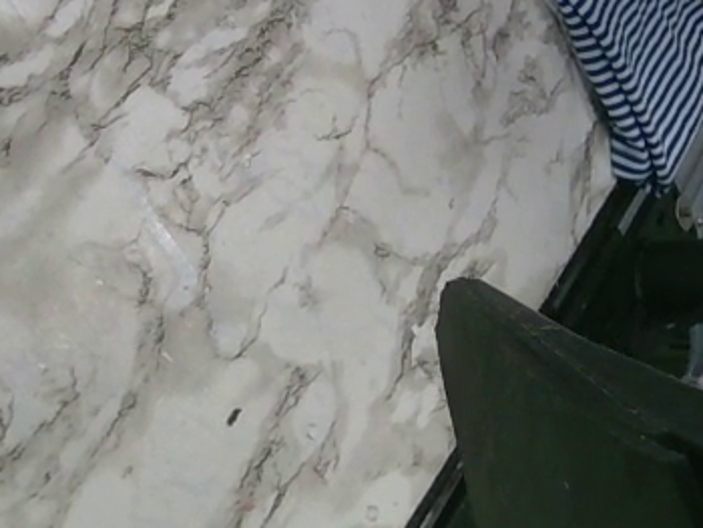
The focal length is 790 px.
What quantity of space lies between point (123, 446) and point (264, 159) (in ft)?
0.496

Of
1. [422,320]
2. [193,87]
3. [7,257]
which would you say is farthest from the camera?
[422,320]

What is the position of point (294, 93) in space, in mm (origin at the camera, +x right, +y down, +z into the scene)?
(-30, -89, 403)

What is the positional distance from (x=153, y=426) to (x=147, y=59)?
16.2cm

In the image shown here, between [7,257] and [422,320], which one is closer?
[7,257]

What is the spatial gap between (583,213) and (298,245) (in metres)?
0.278

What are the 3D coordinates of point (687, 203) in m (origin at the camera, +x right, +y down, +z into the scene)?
(0.281, -0.052, 0.702)

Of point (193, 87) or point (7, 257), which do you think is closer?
point (7, 257)

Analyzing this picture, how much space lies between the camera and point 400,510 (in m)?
0.444

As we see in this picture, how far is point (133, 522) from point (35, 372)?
79mm

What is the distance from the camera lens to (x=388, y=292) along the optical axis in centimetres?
44.6

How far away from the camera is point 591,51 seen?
587mm

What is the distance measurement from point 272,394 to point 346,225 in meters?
0.100

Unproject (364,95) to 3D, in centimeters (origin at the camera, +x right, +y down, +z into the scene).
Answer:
(0.7, -9.5, 44.1)

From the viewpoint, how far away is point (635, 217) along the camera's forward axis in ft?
2.109

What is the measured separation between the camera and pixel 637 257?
627 millimetres

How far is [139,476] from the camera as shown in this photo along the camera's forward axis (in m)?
0.331

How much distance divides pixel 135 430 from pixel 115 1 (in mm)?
187

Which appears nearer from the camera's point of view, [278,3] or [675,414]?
[675,414]

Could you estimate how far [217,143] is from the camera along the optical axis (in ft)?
1.204

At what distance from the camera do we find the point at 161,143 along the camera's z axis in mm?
345

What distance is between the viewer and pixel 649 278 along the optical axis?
613mm

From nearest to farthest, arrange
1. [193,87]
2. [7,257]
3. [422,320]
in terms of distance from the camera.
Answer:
[7,257]
[193,87]
[422,320]
